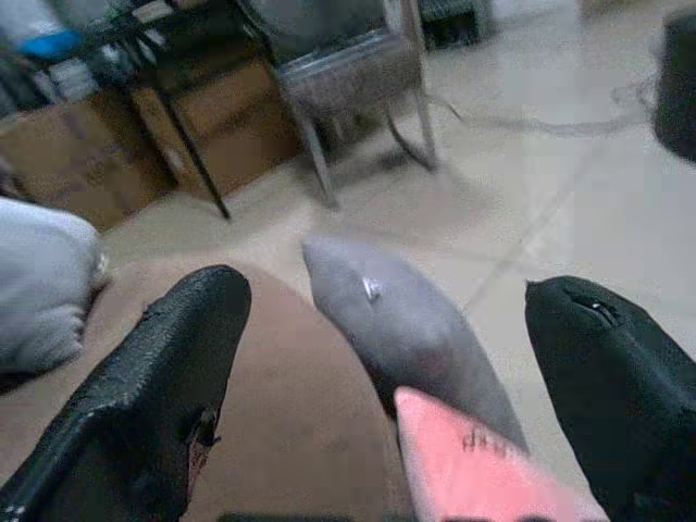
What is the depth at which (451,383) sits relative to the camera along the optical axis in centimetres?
43.2

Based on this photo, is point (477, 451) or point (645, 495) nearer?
point (645, 495)

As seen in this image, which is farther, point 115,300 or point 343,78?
point 343,78

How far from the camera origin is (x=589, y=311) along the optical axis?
0.08 m

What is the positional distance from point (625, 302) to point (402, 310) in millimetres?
360

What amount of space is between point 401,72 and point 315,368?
1.10 meters

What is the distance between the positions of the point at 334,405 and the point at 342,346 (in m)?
0.08

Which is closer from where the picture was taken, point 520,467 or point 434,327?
point 520,467

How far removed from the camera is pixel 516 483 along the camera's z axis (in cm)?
34.4

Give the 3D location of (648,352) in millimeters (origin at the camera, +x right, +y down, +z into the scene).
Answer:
(46, 14, 68)

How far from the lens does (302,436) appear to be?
0.34m

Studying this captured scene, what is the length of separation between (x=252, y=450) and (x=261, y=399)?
0.04 metres

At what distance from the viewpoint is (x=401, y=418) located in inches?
15.32

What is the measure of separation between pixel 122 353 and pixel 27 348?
50.8 centimetres

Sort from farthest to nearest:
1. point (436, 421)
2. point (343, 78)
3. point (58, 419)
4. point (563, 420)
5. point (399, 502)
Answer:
point (343, 78)
point (436, 421)
point (399, 502)
point (563, 420)
point (58, 419)

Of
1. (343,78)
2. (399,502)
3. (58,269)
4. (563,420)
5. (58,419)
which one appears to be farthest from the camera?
(343,78)

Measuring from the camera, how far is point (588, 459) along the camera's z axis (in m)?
0.08

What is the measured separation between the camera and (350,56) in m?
1.28

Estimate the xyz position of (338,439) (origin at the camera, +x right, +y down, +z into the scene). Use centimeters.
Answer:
(-0.9, 13.7, 34.2)

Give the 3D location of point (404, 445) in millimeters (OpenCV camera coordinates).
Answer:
(45, 154, 371)

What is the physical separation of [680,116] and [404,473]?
1.20 m

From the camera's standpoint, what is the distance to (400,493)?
328 mm

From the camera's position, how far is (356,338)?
0.47 metres
